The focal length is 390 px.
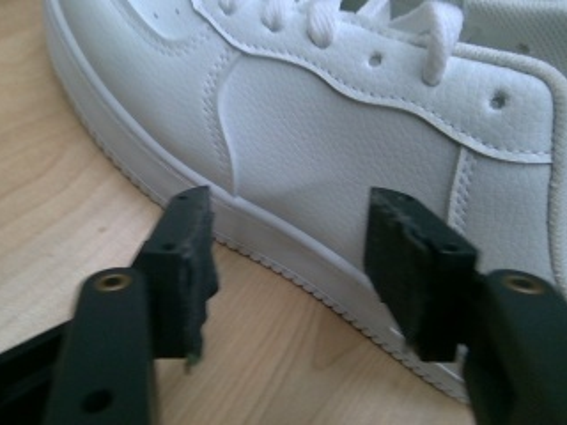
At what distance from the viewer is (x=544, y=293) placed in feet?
0.228

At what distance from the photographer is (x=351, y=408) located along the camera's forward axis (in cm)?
14.7

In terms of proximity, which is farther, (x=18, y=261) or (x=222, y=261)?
(x=222, y=261)

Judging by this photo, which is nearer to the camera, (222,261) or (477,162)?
(477,162)

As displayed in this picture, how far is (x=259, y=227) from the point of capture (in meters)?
0.137

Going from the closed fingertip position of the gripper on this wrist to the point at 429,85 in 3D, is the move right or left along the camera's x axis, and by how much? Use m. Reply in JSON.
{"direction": "right", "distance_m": 0.036}

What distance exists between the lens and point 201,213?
90 millimetres

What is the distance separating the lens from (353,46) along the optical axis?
109 mm

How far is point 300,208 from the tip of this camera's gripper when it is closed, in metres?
0.016

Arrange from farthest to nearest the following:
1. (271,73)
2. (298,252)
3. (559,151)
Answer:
(298,252) > (271,73) > (559,151)

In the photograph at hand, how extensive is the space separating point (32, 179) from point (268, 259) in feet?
0.311

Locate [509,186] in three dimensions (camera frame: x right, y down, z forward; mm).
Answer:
(55, -6, 98)

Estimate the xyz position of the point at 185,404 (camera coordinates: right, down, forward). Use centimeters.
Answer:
(-3.3, 6.4, 12.5)

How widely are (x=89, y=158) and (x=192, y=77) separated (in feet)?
0.202

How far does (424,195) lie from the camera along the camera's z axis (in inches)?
3.97

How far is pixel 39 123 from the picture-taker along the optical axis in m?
0.148

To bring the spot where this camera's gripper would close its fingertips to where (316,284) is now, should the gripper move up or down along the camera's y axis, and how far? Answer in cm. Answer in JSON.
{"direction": "down", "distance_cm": 2.6}

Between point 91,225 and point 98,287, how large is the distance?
0.084m

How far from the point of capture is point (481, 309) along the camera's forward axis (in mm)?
72

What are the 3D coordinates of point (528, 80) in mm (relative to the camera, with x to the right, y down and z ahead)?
(57, -31, 94)

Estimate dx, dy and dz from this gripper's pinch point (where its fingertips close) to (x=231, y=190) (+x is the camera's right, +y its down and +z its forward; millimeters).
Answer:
(-19, -10, 19)

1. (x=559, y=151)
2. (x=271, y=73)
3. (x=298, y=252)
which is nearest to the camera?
(x=559, y=151)

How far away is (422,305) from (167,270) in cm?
5.0

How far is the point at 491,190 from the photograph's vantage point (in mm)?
100

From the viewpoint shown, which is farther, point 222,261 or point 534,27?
point 222,261

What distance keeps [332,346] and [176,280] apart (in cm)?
10.1
